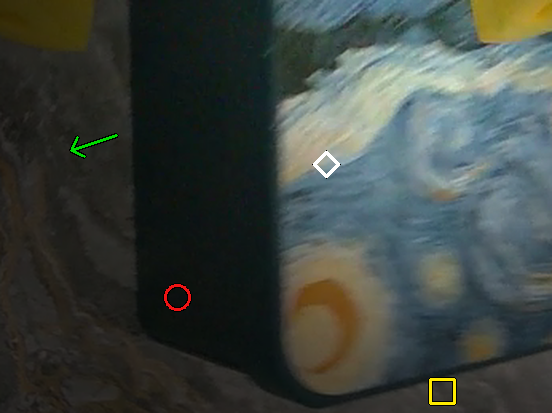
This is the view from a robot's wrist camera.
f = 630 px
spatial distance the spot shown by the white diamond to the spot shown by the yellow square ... 17 centimeters.
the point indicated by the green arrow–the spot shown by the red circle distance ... 5 centimeters.
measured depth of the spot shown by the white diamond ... 13 centimeters.
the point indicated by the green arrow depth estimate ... 18 centimeters.
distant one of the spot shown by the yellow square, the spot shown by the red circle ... The spot shown by the yellow square.
